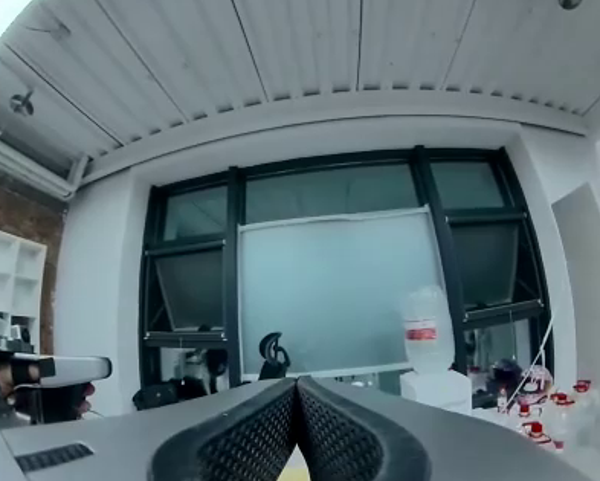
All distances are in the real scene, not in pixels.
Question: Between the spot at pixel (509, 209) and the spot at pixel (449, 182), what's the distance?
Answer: 57.8 centimeters

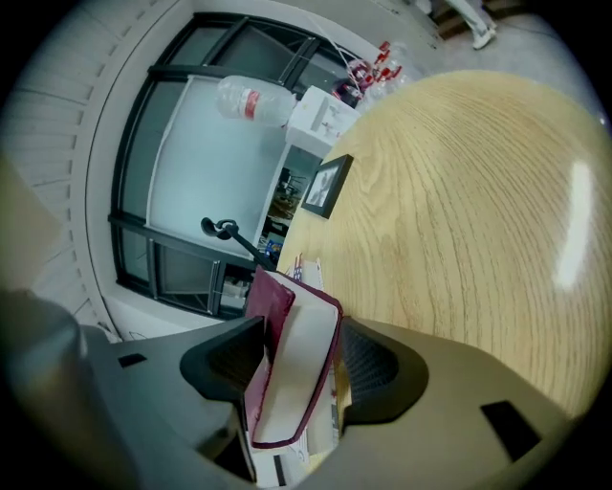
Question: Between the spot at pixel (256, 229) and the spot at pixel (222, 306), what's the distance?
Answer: 125.1 centimeters

